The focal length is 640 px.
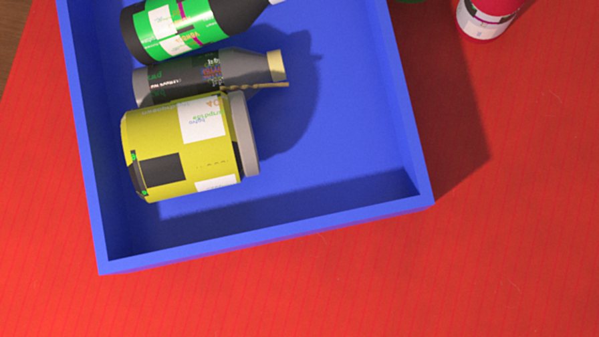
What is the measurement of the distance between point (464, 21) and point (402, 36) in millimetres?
65

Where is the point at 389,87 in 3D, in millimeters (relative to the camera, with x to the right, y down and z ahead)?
(85, -77, 605)

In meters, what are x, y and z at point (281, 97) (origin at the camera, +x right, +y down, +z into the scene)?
(-0.018, -0.072, 0.646)

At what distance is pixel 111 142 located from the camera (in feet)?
2.11

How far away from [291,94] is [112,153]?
189 millimetres

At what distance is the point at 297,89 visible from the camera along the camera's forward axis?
0.65 metres

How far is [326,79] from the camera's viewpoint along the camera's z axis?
0.65 meters

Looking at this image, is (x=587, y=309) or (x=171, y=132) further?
(x=587, y=309)

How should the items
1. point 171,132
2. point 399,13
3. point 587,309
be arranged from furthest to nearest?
1. point 399,13
2. point 587,309
3. point 171,132

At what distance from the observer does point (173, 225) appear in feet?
2.08

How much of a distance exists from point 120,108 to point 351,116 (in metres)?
0.24

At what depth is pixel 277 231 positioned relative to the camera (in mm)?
555

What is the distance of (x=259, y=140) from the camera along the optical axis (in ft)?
2.10

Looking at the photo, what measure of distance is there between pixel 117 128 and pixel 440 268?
0.35m

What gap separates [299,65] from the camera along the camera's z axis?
649 millimetres

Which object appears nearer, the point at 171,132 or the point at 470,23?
the point at 171,132

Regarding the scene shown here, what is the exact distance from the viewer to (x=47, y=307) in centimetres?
63.6
